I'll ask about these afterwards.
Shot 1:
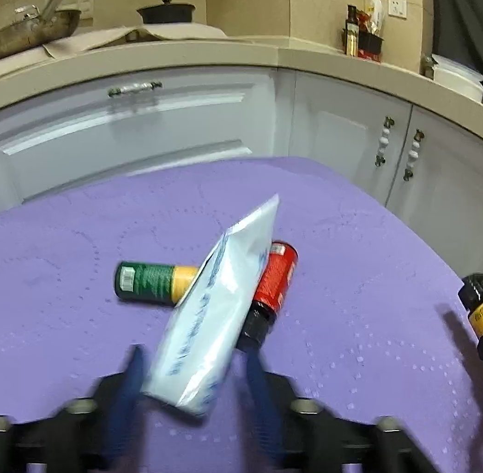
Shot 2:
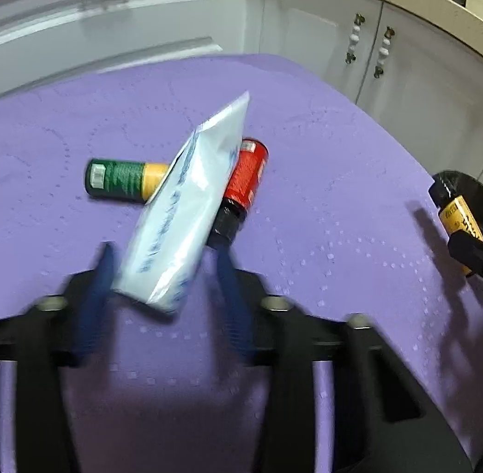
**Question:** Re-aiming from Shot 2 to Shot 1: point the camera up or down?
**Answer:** up

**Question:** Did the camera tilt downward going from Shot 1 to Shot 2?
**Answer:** yes

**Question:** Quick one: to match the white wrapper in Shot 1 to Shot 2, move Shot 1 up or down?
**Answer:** up

